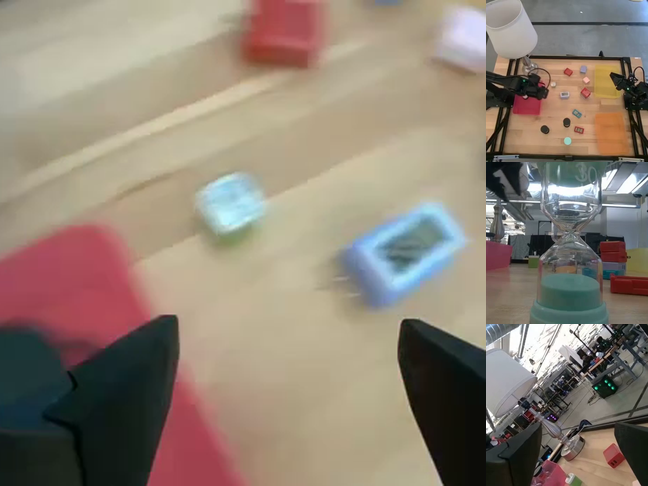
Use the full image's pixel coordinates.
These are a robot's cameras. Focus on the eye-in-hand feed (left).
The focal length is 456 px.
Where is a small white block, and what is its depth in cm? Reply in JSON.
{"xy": [232, 207], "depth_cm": 28.5}
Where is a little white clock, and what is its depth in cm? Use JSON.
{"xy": [406, 252], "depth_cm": 28.9}
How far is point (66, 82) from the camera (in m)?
0.34
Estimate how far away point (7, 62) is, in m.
0.34
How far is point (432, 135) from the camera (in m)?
0.36
